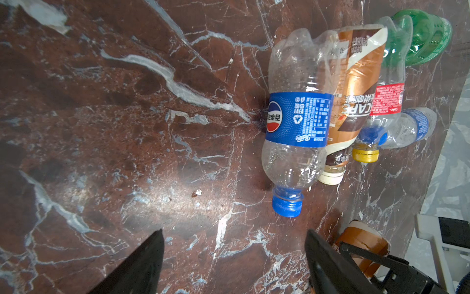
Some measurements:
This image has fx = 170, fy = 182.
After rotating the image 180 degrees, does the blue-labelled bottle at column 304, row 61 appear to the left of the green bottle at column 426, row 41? No.
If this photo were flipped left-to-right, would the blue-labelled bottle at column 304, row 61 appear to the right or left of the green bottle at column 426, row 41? Right.
